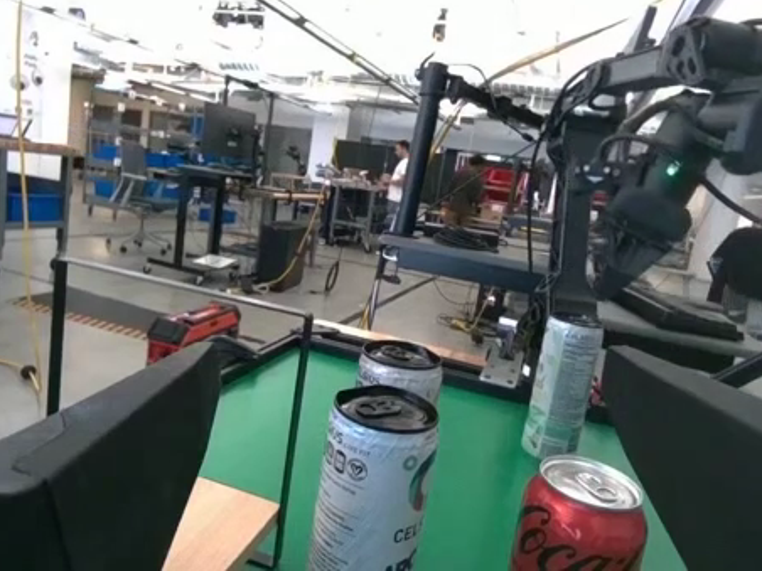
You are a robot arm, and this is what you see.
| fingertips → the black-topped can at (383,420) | 16.3 cm. |
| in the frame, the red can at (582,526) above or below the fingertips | Below. |
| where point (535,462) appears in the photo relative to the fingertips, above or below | Below. |
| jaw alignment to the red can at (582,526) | Right 10.1 cm, then down 16.0 cm. |
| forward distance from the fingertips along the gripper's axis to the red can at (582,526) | 11.9 cm. |
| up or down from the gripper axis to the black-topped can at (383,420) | Down. |
